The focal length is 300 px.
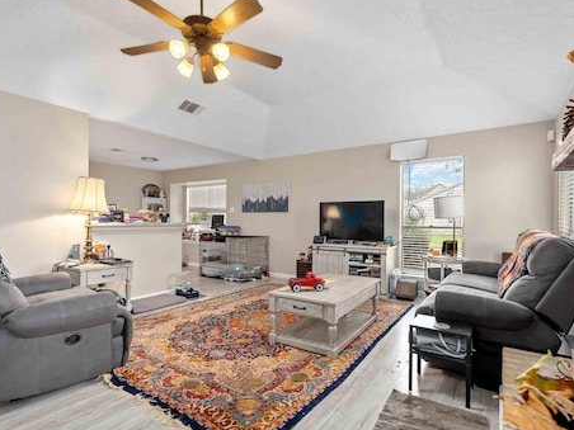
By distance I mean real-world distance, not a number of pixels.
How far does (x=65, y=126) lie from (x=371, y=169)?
424cm

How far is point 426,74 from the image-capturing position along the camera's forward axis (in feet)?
11.5

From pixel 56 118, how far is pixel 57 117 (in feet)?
0.07

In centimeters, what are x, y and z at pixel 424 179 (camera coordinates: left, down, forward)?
(-215, -55, 471)

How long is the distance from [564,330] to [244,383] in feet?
6.77

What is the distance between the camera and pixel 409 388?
1990 millimetres

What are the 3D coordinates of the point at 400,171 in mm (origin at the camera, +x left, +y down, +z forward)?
(-1821, -681, 4842)

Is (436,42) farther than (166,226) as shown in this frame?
No

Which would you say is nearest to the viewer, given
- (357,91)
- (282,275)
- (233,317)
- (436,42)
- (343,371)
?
(343,371)

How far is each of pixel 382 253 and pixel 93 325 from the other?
366 cm

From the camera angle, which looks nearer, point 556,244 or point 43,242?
point 556,244

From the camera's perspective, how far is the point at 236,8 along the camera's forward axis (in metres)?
2.04

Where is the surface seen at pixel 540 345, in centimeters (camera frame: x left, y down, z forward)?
(-158, 82, 184)

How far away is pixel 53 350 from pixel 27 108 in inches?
107

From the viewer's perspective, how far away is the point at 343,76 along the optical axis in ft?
12.4

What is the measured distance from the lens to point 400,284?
4.35 meters

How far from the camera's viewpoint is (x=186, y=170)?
25.8 ft

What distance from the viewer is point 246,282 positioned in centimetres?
550

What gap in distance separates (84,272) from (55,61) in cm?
213

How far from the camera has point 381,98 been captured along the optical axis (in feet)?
13.5

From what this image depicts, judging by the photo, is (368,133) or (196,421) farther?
(368,133)

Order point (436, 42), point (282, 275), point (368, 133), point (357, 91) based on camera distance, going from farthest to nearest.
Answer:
point (282, 275)
point (368, 133)
point (357, 91)
point (436, 42)

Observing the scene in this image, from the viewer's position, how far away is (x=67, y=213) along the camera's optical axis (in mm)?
3598
